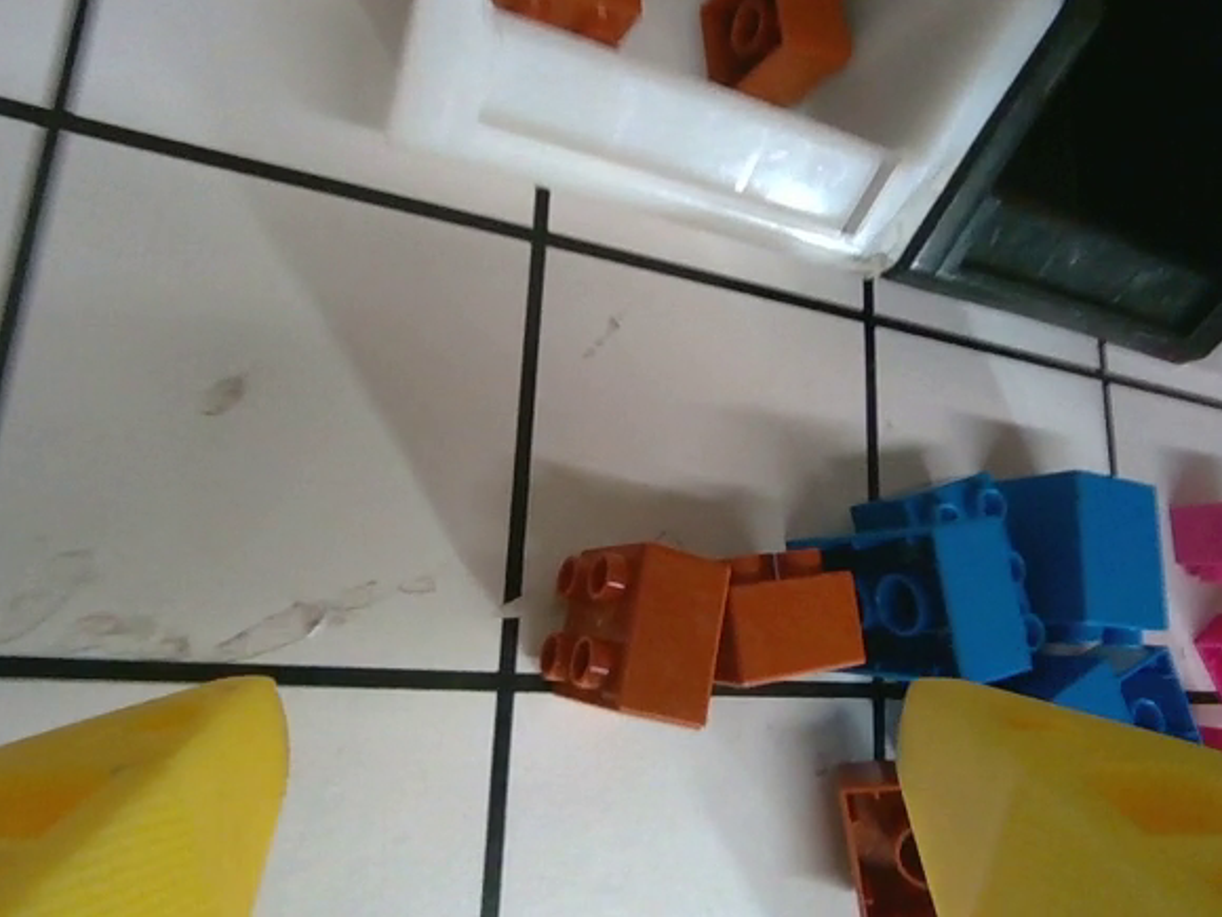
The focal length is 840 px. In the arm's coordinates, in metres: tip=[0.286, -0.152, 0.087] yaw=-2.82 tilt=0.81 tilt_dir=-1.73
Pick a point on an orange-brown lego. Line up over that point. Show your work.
Orange-brown lego: at (776, 26)
Where the gripper would land: (409, 674)
Gap right in the picture: about 0.076 m
Gap up in the picture: about 0.152 m
Picture right, in the arm's axes = (cos(yaw), sin(yaw)) = (cos(-2.82), sin(-2.82)) = (-0.949, -0.316)
Picture up, in the arm's axes = (-sin(yaw), cos(yaw)) = (0.316, -0.949)
Move = gap right * picture right + gap up * picture up = 0.076 * (-0.949, -0.316) + 0.152 * (0.316, -0.949) = (-0.024, -0.168) m
Goal = tip + move = (0.286, -0.152) + (-0.024, -0.168) = (0.262, -0.320) m
Distance to move = sqrt((-0.024)^2 + (-0.168)^2) = 0.170 m
Lined up already (within 0.02 m)? 0.170 >= 0.02, so no
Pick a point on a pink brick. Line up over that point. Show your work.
Pink brick: at (1210, 536)
Where the gripper would land: (409, 674)
Gap right in the picture: about 0.250 m
Gap up in the picture: about 0.036 m
Picture right, in the arm's axes = (cos(yaw), sin(yaw)) = (cos(-2.82), sin(-2.82)) = (-0.949, -0.316)
Picture up, in the arm's axes = (-sin(yaw), cos(yaw)) = (0.316, -0.949)
Move = gap right * picture right + gap up * picture up = 0.250 * (-0.949, -0.316) + 0.036 * (0.316, -0.949) = (-0.226, -0.113) m
Goal = tip + move = (0.286, -0.152) + (-0.226, -0.113) = (0.060, -0.265) m
Distance to move = sqrt((-0.226)^2 + (-0.113)^2) = 0.253 m
Lined up already (within 0.02 m)? 0.253 >= 0.02, so no
